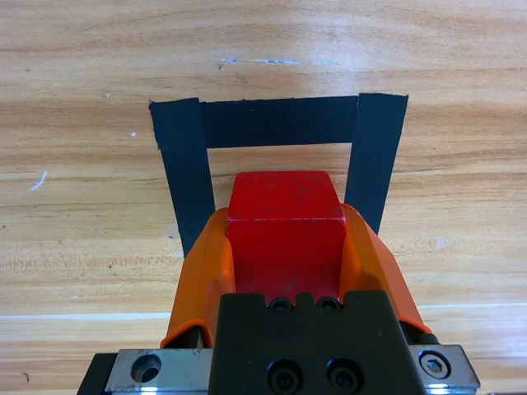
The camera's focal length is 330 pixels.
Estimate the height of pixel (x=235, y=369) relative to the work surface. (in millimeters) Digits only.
95

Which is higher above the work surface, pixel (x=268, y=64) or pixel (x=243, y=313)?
pixel (x=243, y=313)

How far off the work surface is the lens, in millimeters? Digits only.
128

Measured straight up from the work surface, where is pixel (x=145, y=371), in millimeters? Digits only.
88

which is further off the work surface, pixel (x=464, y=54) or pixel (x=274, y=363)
pixel (x=274, y=363)

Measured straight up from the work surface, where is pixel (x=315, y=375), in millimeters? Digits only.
96

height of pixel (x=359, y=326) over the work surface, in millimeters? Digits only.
85

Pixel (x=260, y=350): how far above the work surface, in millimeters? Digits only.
91

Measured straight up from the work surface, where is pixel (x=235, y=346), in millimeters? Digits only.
90

